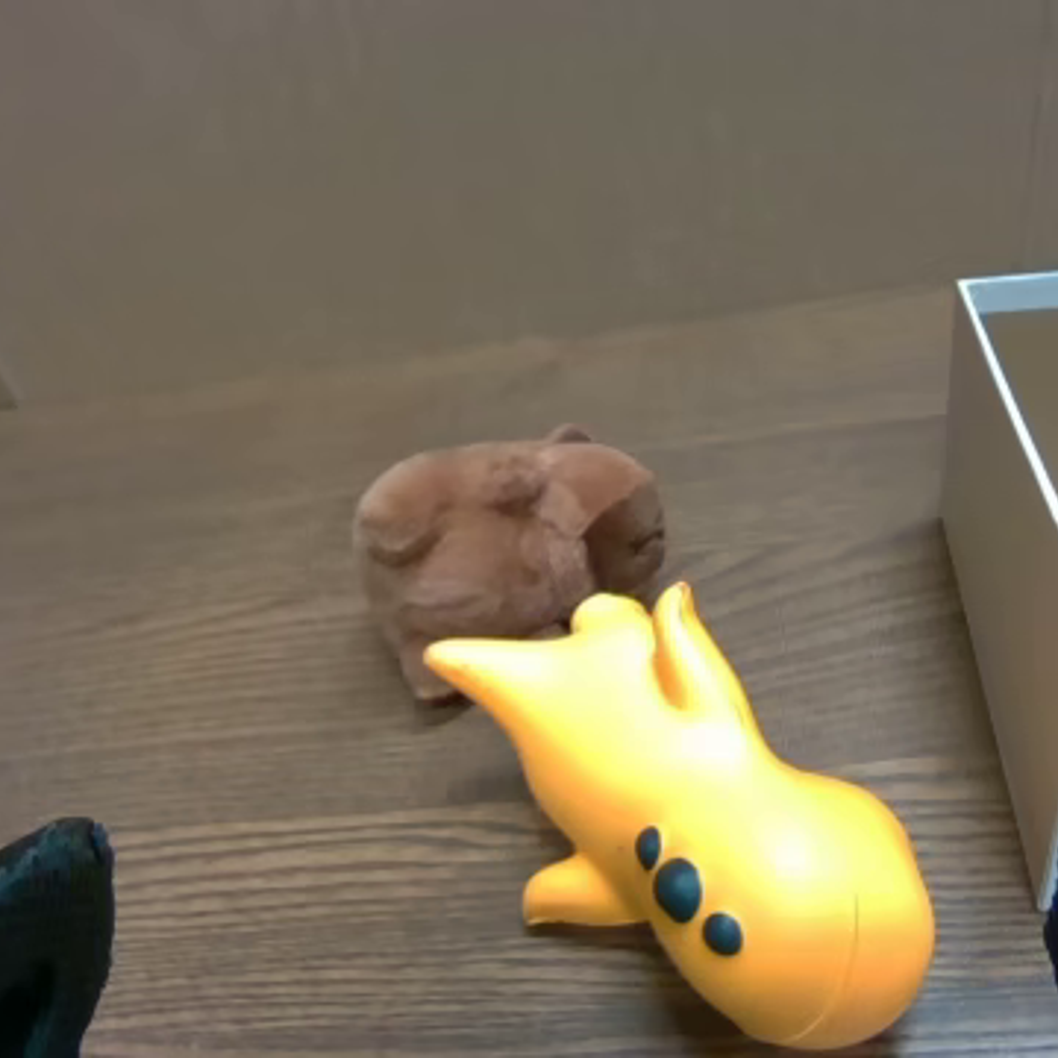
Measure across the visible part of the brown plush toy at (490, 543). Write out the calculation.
Physical span ≈ 10.6 cm
Edges: (371, 610), (635, 463)
Apparent span = √((635 - 371)² + (610 - 463)²) = 302 px
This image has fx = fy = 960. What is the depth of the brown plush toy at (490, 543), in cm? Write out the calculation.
Distance from the camera = focal length × physical span / apparent span = 960 × 10.6 / 302 = 33.7 cm
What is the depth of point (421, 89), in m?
0.532
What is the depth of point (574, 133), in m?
0.544
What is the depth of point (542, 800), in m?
0.264
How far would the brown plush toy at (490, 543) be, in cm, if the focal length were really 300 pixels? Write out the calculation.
Distance from the camera = focal length × physical span / apparent span = 300 × 10.6 / 302 = 10.5 cm
